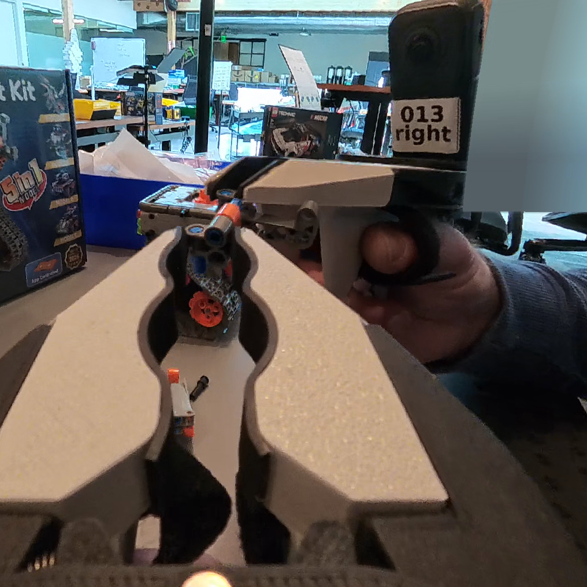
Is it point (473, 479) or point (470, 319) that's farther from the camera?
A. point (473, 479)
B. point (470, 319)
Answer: B
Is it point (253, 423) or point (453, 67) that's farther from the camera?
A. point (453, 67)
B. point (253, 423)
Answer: A
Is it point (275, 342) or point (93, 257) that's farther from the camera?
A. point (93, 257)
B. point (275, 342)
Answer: A
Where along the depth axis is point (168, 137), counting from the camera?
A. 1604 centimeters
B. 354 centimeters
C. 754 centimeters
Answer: B
